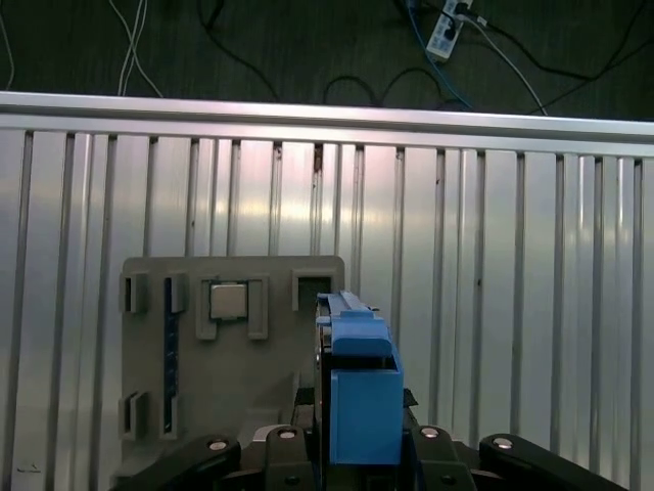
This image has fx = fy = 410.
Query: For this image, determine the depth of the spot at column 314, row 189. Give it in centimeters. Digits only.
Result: 39.8
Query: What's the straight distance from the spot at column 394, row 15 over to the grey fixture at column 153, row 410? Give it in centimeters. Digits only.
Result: 130.6
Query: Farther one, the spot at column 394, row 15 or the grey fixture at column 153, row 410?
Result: spot at column 394, row 15
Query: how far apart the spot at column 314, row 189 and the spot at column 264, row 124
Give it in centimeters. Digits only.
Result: 8.1
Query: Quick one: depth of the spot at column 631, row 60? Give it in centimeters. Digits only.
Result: 128.6
